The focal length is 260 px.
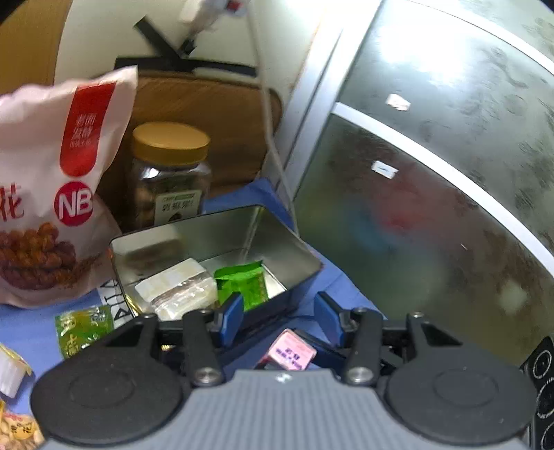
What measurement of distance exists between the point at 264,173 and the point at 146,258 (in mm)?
344

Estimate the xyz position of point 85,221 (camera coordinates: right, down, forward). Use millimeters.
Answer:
(-194, -16, 197)

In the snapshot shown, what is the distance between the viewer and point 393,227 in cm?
41.9

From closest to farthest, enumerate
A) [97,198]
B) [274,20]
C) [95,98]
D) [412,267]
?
[95,98]
[97,198]
[274,20]
[412,267]

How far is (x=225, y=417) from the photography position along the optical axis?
4.5 centimetres

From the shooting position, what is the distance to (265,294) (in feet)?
0.911

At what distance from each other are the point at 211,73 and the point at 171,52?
0.072 meters

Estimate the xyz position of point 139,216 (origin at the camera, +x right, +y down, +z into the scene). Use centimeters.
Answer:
(-15.7, -2.3, 25.1)

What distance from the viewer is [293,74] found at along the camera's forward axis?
1.366ft

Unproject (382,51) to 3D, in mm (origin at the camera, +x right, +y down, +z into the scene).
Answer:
(169, -318, 332)

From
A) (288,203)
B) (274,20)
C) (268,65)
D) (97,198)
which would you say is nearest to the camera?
(97,198)

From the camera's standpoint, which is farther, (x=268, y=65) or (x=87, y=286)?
(x=268, y=65)

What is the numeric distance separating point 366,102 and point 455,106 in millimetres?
153

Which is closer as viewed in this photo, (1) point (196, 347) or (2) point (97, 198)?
(1) point (196, 347)

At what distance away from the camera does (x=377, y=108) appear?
375 millimetres

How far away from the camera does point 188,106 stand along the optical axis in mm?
291

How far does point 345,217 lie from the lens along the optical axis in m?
0.475

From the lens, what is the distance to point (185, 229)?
0.269m

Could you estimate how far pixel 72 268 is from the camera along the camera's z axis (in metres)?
0.206

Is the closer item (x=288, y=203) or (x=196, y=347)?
(x=196, y=347)

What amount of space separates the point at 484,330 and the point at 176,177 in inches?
21.26

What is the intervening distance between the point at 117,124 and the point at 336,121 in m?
0.360

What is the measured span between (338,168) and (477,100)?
0.929 ft
